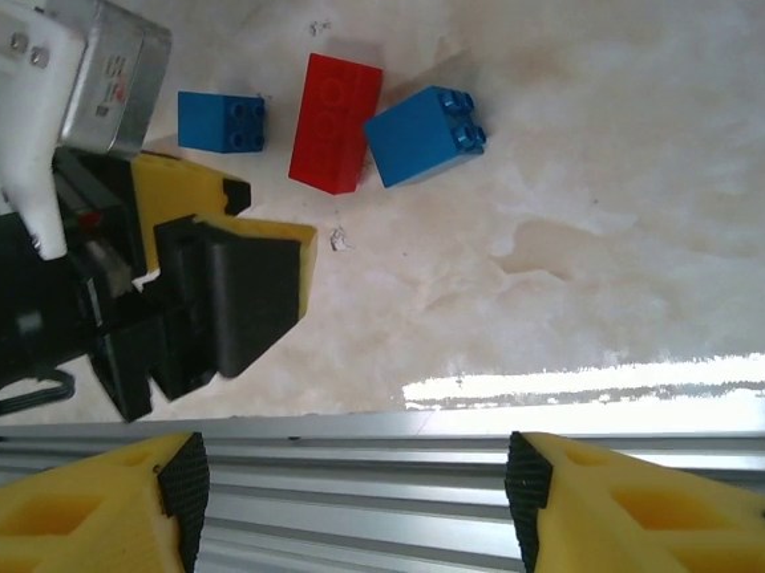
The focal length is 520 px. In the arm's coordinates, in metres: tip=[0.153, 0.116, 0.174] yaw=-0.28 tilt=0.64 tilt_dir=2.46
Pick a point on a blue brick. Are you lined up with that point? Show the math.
Blue brick: pixel (424, 135)
Going straight down, the gripper lands at: (569, 273)
Error right in the image ~ -0.056 m
Error up in the image ~ 0.059 m
Image right, in the arm's axes = (cos(yaw), sin(yaw)) = (cos(-0.28), sin(-0.28)) = (0.961, -0.276)
Image up, in the arm's axes = (-sin(yaw), cos(yaw)) = (0.276, 0.961)
Move = error right * image right + error up * image up = -0.056 * (0.961, -0.276) + 0.059 * (0.276, 0.961) = (-0.038, 0.072) m
Goal = tip + move = (0.153, 0.116) + (-0.038, 0.072) = (0.115, 0.188) m
Distance to move = sqrt((-0.038)**2 + 0.072**2) = 0.081 m
Lined up (within 0.02 m)? 0.081 >= 0.02, so no
